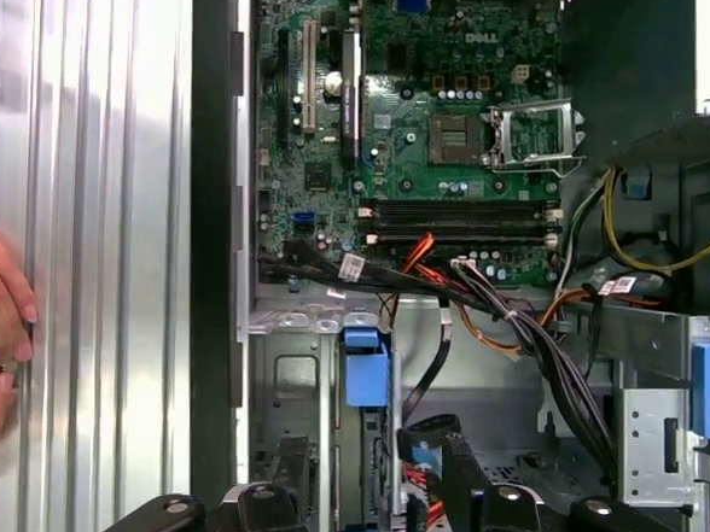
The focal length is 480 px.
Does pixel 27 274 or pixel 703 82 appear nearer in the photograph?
pixel 703 82

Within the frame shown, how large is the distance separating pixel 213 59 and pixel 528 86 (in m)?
0.269

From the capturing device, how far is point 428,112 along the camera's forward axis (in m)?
0.388

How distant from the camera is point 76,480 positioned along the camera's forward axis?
39.3 centimetres

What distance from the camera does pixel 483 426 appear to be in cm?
40.5

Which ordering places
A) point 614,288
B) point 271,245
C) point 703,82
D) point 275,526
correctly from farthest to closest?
point 271,245 > point 614,288 > point 703,82 > point 275,526

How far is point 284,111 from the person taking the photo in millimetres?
377

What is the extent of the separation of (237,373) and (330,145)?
0.217m

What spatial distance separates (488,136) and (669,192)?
0.536ft

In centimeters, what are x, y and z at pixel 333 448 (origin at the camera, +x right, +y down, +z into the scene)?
(-1.1, 9.5, 24.8)

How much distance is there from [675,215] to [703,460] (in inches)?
9.12

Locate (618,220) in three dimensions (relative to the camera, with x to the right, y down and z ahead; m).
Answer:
(0.221, -0.038, 0.403)

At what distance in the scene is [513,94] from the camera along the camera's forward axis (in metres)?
0.389

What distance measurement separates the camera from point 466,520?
112mm

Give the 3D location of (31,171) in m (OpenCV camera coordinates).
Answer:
(-0.271, -0.079, 0.393)

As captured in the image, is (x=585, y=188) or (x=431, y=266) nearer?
(x=431, y=266)

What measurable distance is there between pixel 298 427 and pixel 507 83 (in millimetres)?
329

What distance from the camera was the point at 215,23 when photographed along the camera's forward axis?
225mm

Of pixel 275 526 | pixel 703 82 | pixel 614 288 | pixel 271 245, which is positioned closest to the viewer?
pixel 275 526

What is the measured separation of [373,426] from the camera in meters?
0.250

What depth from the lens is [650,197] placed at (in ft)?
1.324

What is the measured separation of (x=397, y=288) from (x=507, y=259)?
112 millimetres
